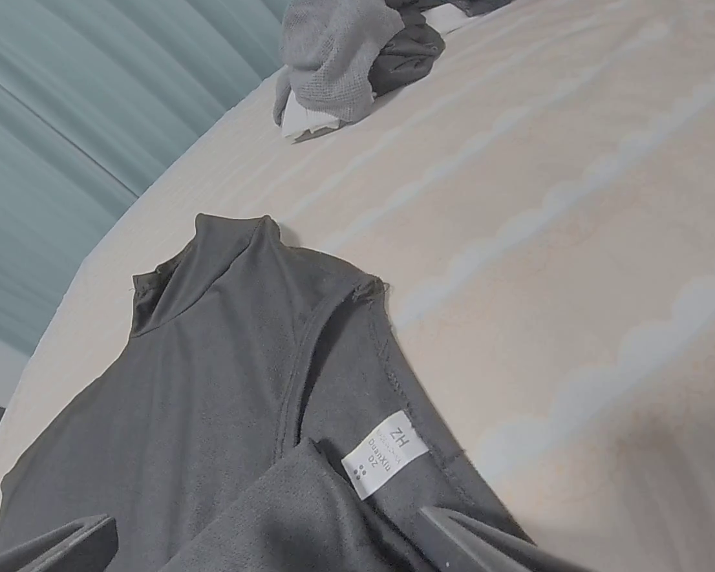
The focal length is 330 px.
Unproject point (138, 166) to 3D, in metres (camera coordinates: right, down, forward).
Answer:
(-0.974, -0.610, 1.329)

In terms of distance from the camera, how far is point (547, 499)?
86 mm

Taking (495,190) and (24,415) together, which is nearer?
(495,190)

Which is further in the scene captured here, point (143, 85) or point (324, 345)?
point (143, 85)

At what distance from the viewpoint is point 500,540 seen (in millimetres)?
66

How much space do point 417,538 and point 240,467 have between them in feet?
0.289

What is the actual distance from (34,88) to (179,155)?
777 mm

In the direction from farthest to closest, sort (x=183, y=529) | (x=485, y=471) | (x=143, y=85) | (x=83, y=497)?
(x=143, y=85)
(x=83, y=497)
(x=183, y=529)
(x=485, y=471)

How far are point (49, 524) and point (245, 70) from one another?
5.294 ft

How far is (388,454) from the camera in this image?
4.47 inches

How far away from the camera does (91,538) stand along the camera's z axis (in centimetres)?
5.0

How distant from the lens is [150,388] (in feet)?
0.695

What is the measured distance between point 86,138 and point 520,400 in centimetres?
180.7

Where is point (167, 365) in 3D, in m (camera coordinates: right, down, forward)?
(-0.141, 0.057, 0.217)

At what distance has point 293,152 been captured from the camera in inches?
14.67

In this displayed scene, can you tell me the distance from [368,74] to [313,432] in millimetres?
341

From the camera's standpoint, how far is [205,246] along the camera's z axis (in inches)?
12.38

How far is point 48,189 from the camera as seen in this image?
1.210 metres

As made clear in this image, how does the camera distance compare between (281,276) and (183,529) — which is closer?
(183,529)

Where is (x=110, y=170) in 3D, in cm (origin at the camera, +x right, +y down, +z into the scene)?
(-111.6, -60.9, 129.2)

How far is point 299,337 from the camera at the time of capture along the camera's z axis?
0.161m

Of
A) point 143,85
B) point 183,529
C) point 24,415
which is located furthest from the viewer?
point 143,85

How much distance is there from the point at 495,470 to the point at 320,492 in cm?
6.1
